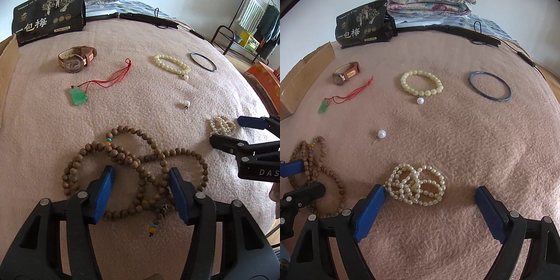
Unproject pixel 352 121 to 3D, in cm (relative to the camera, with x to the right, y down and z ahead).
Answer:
(-8.7, -2.6, 15.4)

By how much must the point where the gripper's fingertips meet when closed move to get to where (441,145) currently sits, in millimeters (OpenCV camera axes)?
(12, -41, 3)

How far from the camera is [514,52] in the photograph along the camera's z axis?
264 millimetres

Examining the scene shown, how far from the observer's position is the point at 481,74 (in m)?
0.18

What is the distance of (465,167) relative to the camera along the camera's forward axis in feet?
0.38

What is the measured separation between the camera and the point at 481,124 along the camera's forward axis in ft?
0.45

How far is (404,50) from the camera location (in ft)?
0.81

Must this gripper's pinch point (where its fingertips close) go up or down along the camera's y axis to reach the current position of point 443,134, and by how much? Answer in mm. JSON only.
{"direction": "up", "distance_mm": 51}

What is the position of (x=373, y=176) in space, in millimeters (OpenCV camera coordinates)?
(-45, 35, 119)

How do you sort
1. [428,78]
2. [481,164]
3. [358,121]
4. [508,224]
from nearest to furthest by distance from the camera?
[508,224], [481,164], [358,121], [428,78]

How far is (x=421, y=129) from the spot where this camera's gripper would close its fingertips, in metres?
0.06

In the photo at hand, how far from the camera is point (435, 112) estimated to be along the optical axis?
0.15 metres

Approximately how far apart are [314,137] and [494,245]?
254 millimetres

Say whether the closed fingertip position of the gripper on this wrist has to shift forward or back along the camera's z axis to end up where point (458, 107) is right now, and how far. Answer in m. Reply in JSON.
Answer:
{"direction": "forward", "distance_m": 0.024}

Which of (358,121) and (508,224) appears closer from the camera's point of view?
(508,224)

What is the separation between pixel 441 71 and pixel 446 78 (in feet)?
0.07

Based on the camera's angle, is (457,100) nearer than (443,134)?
No

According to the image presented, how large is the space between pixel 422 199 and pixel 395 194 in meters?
0.02

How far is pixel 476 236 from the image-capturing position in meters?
0.08

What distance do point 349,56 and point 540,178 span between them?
47.6 cm

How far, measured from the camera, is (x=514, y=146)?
0.12 metres

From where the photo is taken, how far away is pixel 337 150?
135 millimetres

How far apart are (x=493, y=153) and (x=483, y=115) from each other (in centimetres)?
4.7

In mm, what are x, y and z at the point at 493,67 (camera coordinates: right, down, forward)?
(140, -146, 201)

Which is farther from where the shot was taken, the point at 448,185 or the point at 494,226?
the point at 448,185

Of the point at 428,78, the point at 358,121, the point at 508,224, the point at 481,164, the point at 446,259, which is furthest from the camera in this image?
the point at 428,78

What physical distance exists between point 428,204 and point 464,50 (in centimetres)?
31.0
